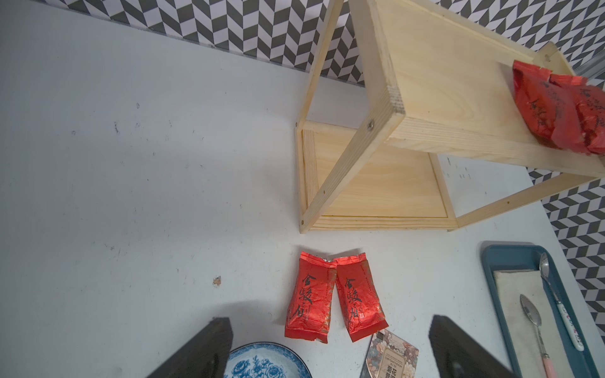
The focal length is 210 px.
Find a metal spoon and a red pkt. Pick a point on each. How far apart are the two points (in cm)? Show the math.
Metal spoon: at (564, 317), depth: about 42.2 cm
Red pkt: at (360, 303), depth: about 28.8 cm
Difference in the image plane: about 44.8 cm
Depth difference = 42.2 - 28.8 = 13.4 cm
Total distance = sqrt(difference in the image plane^2 + depth difference^2) = sqrt(44.8^2 + 13.4^2) = 46.8 cm
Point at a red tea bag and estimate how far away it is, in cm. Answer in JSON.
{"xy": [545, 103], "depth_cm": 21.0}
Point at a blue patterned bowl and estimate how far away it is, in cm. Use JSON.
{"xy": [259, 360], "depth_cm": 23.7}
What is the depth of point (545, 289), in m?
0.448
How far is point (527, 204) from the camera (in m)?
0.303
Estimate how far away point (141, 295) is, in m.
0.236
